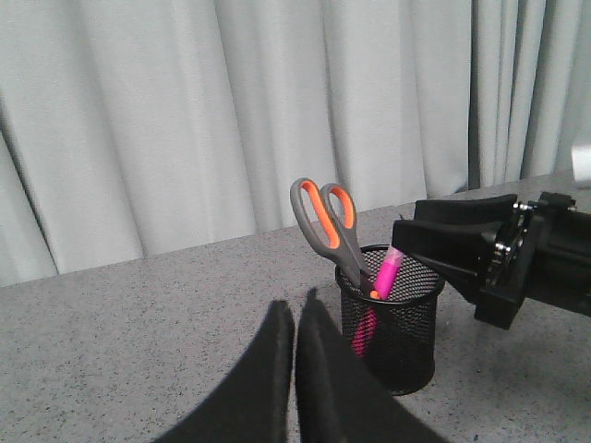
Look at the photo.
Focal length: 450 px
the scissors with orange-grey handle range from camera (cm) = 38.6
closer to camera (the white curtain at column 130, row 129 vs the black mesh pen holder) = black mesh pen holder
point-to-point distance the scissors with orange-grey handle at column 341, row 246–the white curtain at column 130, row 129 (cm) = 34.6
